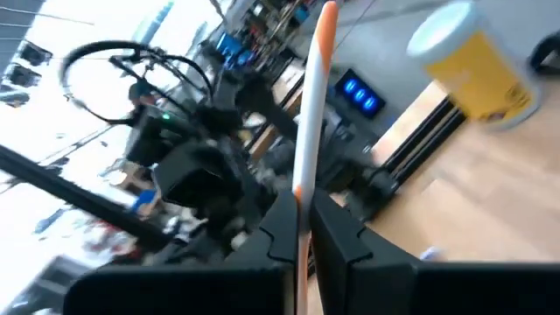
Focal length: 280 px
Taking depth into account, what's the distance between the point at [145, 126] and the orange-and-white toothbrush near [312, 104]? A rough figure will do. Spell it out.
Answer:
twenty-three centimetres
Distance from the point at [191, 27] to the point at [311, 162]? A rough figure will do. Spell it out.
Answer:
five hundred thirty-three centimetres
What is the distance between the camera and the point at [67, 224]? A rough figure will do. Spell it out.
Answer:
three hundred eighty-five centimetres
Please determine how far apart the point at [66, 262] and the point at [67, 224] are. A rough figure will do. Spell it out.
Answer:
fifty centimetres
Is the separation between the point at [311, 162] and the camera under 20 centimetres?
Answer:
yes
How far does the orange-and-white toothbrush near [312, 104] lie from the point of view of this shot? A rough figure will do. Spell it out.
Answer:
nine centimetres
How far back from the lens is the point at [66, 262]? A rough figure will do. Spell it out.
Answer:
three hundred seventy-five centimetres
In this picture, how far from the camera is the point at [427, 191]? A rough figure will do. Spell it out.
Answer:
fifty-five centimetres
